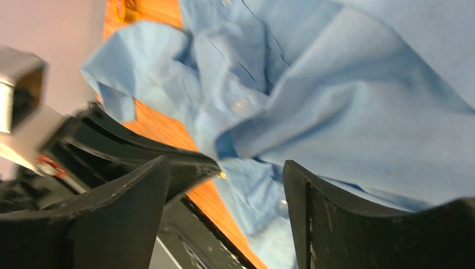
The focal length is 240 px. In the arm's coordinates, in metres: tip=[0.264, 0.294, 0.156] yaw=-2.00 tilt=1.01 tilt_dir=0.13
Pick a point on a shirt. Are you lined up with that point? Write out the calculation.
Shirt: at (364, 84)
Spot straight below the gripper: (292, 146)
Gap right in the image: about 0.054 m
Gap up in the image: about 0.052 m
Image right, in the arm's axes = (cos(yaw), sin(yaw)) = (cos(-2.00), sin(-2.00)) = (-0.416, -0.909)
Image up, in the arm's axes = (-sin(yaw), cos(yaw)) = (0.909, -0.416)
Move = gap right * image right + gap up * image up = 0.054 * (-0.416, -0.909) + 0.052 * (0.909, -0.416) = (0.025, -0.071) m
Target = tip + move = (0.264, 0.294) + (0.025, -0.071) = (0.289, 0.223) m
Distance to move = sqrt(0.025^2 + (-0.071)^2) = 0.075 m
Lined up (within 0.02 m)? 0.075 >= 0.02, so no
